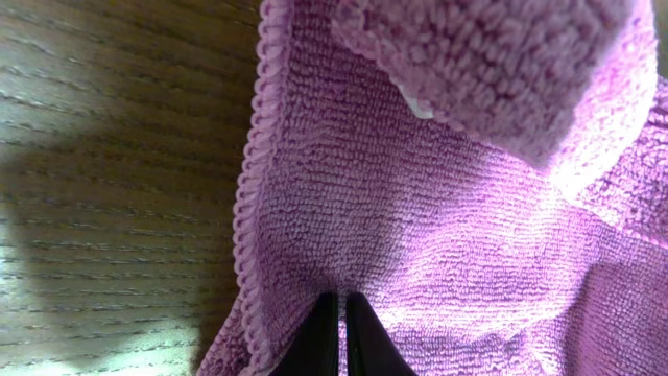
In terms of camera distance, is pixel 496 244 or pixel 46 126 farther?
pixel 496 244

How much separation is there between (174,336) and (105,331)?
0.046ft

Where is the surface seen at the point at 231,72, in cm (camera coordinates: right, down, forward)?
(-2.0, -2.1, 6.2)

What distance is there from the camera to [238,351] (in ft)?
0.258

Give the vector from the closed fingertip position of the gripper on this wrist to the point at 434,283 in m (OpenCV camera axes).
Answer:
(0.031, -0.005, 0.009)

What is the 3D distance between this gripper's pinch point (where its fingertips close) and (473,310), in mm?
51

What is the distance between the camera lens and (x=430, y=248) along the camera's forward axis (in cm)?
10.0

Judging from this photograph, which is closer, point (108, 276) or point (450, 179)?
point (108, 276)

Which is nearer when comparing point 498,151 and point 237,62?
point 237,62

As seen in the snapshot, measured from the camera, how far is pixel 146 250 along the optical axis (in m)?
0.067

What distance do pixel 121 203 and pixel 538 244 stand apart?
12.9cm

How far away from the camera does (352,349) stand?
2.49 inches

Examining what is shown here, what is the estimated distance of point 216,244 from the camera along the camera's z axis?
74mm

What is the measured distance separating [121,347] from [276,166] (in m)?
0.052

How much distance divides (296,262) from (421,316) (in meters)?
0.049

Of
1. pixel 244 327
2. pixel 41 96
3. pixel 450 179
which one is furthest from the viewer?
pixel 450 179

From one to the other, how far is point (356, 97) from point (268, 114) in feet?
0.072

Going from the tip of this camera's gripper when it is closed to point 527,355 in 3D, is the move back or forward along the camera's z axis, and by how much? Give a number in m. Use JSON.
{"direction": "forward", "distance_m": 0.038}

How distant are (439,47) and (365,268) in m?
0.056

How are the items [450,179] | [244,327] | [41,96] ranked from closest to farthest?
1. [41,96]
2. [244,327]
3. [450,179]

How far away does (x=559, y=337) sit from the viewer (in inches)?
5.50

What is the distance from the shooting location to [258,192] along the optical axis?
2.76 inches

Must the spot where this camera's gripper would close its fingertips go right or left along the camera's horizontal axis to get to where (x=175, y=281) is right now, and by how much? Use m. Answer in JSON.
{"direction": "left", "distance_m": 0.034}

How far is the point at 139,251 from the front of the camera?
66 mm

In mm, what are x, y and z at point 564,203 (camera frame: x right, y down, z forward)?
(82, 5, 121)

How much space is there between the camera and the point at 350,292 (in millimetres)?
89

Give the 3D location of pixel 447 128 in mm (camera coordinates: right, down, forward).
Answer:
(29, -16, 90)
